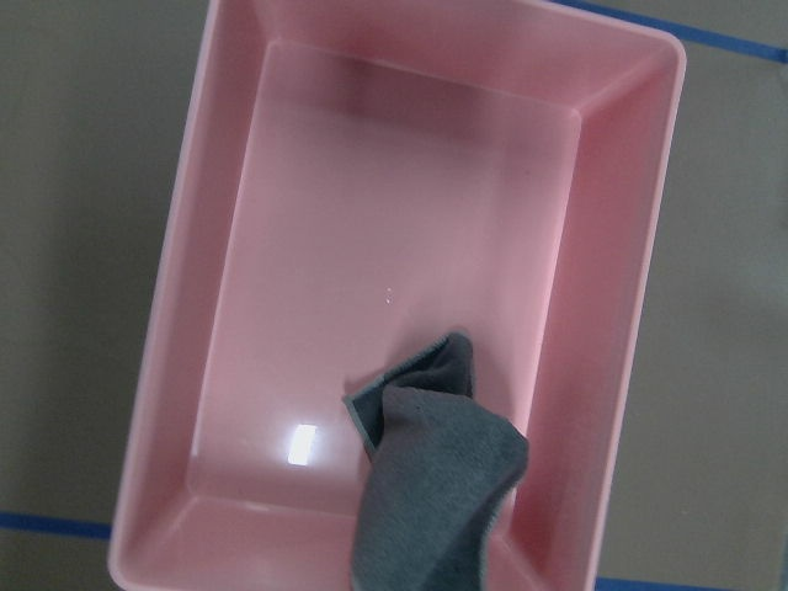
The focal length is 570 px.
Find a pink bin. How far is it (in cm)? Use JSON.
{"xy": [406, 171], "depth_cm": 38.6}
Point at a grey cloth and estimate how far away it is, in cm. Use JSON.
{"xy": [447, 456], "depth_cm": 29.8}
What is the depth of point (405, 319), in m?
0.388
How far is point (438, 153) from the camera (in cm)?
38.8
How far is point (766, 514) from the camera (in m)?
0.416
